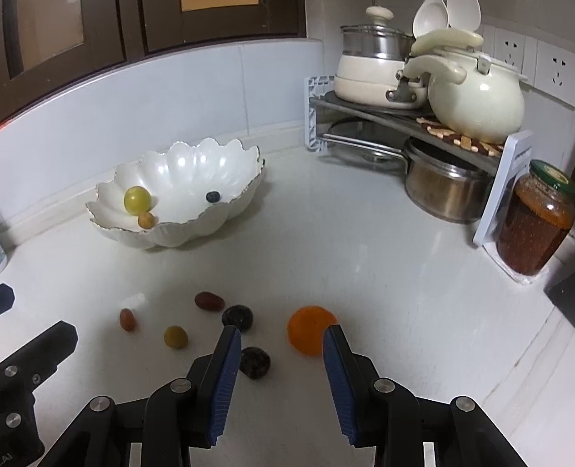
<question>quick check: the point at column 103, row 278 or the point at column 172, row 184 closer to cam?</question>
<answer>the point at column 103, row 278</answer>
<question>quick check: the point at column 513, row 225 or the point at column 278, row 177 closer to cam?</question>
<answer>the point at column 513, row 225</answer>
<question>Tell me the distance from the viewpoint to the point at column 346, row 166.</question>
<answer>20.8 in</answer>
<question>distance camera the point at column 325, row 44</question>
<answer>20.0 in</answer>
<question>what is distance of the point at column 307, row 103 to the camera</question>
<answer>20.0 in</answer>
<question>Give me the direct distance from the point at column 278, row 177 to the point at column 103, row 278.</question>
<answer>13.1 in</answer>
